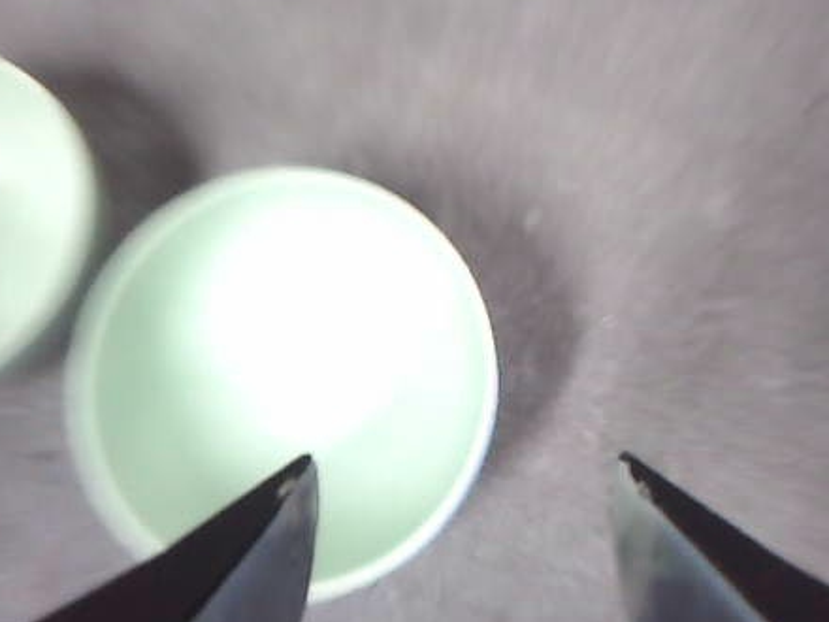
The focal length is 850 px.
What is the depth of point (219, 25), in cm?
37.2
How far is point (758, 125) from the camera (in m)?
0.345
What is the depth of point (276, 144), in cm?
36.0
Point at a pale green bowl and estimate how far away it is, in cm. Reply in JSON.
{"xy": [287, 313], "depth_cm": 32.6}
